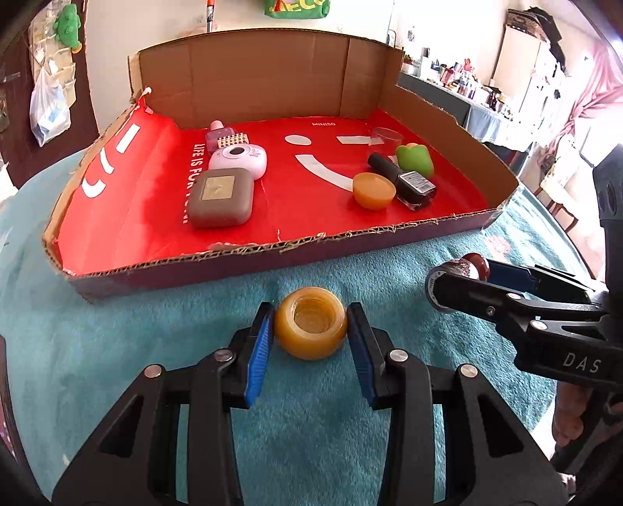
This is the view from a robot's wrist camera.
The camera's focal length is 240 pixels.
- the amber cap located at (x=310, y=328) z-depth: 109 mm.
- nearer to lens (the cardboard tray located at (x=273, y=253) / the spot at (x=456, y=211)): The cardboard tray located at (x=273, y=253).
- the teal towel located at (x=117, y=350) depth estimate: 99 mm.
- the teal towel located at (x=117, y=350) to the cardboard tray located at (x=273, y=253) dist: 115 mm.
- the spot at (x=183, y=132) z-depth: 270 mm.
- estimated depth of the spot at (x=311, y=401): 103 mm.
